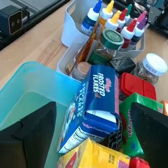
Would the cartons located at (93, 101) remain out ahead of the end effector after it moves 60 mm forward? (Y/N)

N

